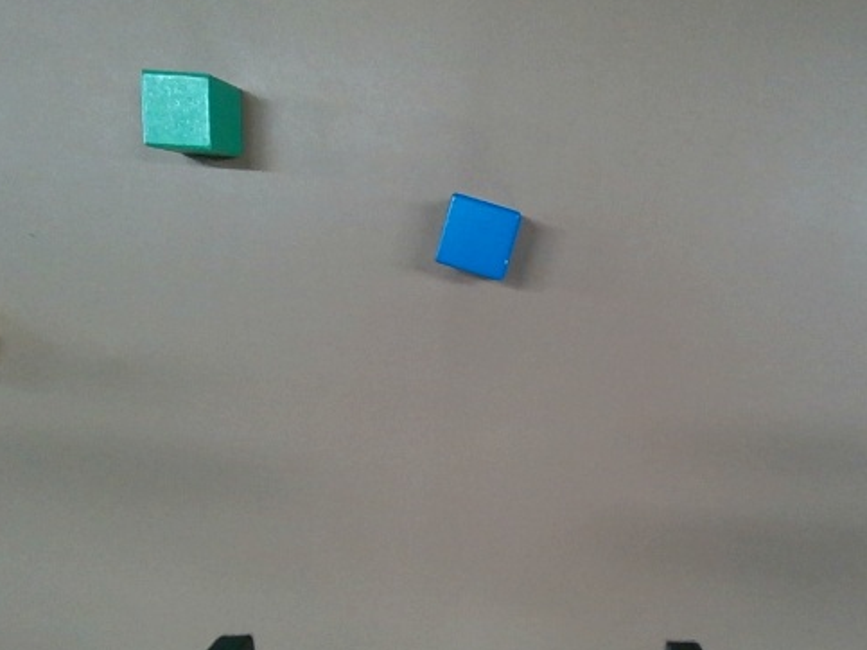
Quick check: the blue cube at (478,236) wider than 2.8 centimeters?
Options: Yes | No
Yes
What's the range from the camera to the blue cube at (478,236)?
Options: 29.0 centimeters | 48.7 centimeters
48.7 centimeters
